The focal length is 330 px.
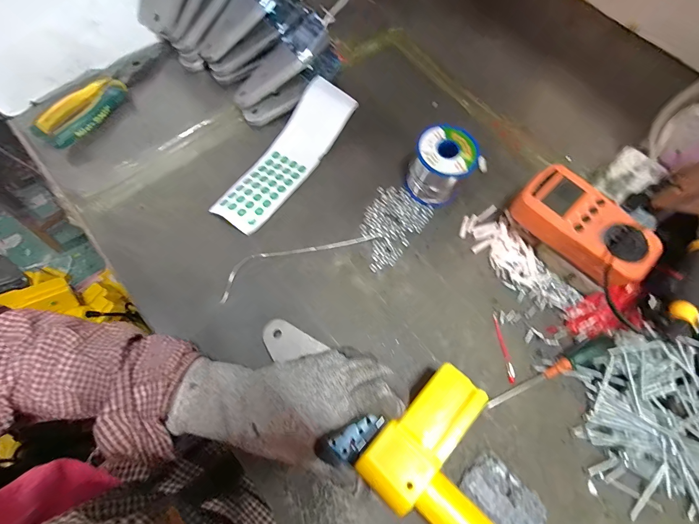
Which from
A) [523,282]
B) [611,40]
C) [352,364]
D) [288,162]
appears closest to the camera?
[352,364]

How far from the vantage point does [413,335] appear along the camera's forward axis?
0.34 meters

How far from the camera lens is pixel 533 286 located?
1.187 feet

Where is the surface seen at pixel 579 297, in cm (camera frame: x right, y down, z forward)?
(24.4, 3.8, 35.5)

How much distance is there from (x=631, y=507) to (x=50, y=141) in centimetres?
69.3

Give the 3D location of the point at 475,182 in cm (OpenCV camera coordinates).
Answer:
(15.4, -9.7, 40.8)

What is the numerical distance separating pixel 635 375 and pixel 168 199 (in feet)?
1.72

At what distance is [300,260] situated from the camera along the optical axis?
0.36 meters

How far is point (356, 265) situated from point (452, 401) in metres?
0.16

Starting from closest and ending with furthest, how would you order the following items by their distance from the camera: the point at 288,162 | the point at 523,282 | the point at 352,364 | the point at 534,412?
1. the point at 352,364
2. the point at 534,412
3. the point at 523,282
4. the point at 288,162

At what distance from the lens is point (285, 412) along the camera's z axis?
250 mm

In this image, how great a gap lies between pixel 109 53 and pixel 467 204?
19.73 inches

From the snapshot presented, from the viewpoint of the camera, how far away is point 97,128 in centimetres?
41.2

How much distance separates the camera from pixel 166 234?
37.7 cm

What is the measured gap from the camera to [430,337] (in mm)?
345

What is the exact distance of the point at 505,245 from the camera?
369mm

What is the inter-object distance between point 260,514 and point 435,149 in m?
0.46

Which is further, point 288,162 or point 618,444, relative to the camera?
point 288,162

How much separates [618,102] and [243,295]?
610 mm

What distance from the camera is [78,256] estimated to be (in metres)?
1.17

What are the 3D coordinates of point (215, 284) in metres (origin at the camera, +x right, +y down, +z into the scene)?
(-0.139, 0.023, 0.347)

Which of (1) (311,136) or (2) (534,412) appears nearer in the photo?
(2) (534,412)

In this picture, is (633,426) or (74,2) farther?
(74,2)
